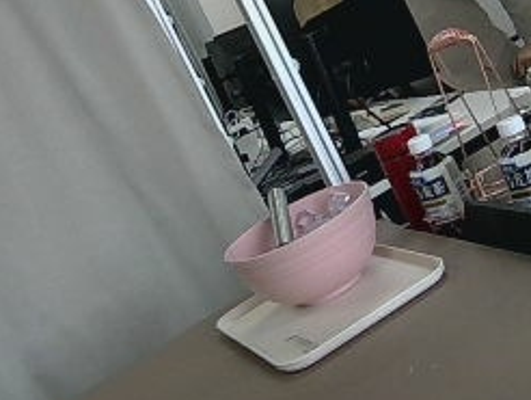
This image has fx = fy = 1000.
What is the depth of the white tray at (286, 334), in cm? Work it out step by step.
True size ≈ 25.6 cm
Edge pixels: (244, 347), (441, 263)
Apparent size = √((441 - 244)² + (347 - 263)²) = 214 px
Depth = focal length × true size / apparent size = 1000 × 25.6 / 214 = 119.6 cm
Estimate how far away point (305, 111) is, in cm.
141.5
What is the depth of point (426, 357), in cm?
92.3
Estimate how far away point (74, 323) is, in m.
1.874
